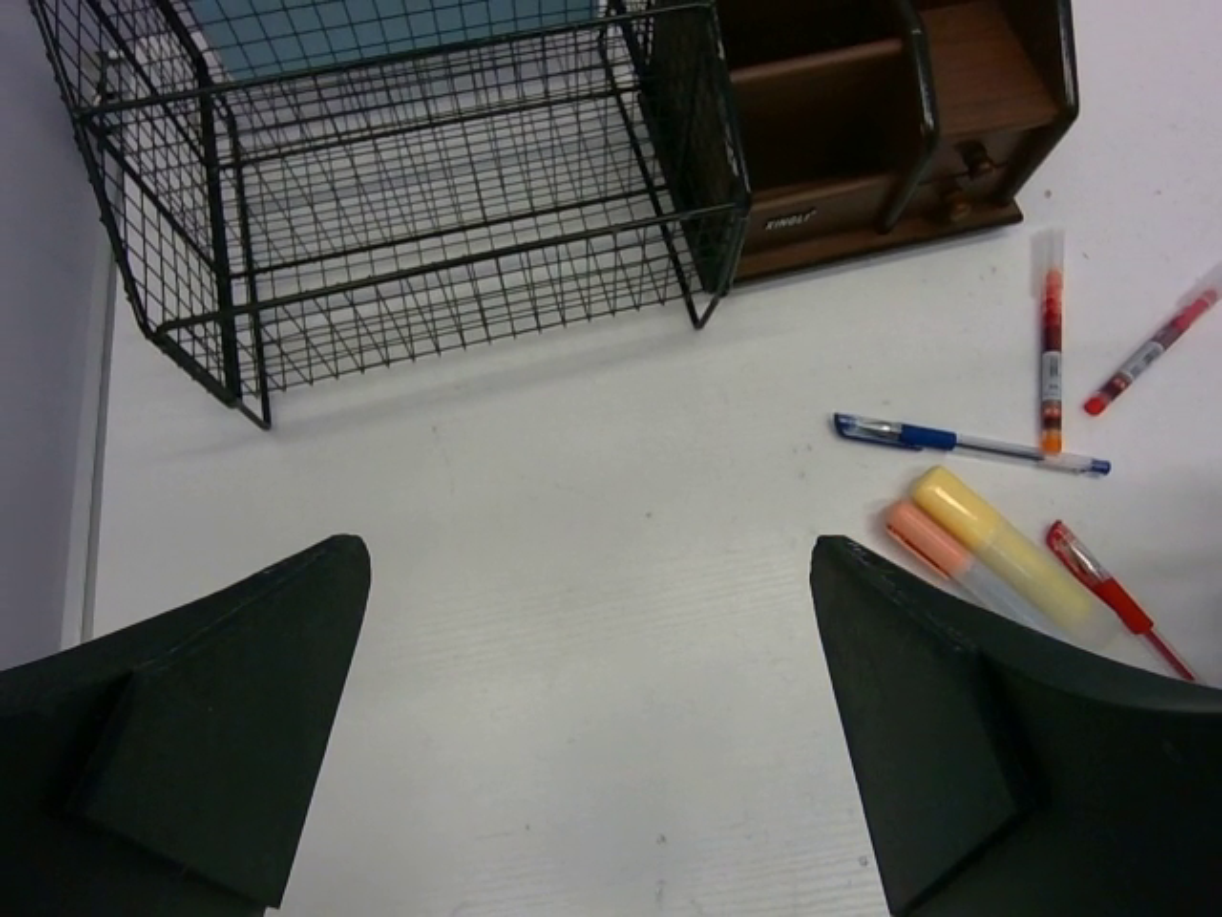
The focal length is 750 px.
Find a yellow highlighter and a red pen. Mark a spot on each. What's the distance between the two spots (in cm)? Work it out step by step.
Yellow highlighter: pixel (957, 507), depth ≈ 37.5 cm
Red pen: pixel (1079, 562), depth ≈ 38.0 cm
Offset across the image ≈ 7.2 cm
Depth offset = 38.0 − 37.5 = 0.5 cm
Distance = √(offset across the image² + depth offset²) = √(7.2² + 0.5²) = 7.2 cm
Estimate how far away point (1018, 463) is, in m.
0.401
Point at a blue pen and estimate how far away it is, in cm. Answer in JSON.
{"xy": [854, 428], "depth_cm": 40.1}
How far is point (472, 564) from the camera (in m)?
0.382
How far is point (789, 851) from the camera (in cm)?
34.0
